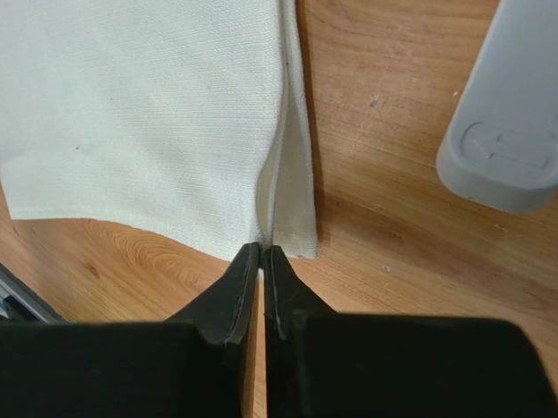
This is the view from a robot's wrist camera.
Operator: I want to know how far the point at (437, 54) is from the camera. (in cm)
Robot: Somewhere near 11.5 cm.
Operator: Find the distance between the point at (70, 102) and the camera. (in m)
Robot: That's 0.220 m.
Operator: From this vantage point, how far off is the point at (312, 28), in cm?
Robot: Depth: 13.1 cm.
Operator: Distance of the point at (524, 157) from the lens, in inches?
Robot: 3.6 in or so.
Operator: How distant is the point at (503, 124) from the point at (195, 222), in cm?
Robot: About 14.6 cm.
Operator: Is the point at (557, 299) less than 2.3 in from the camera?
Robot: no
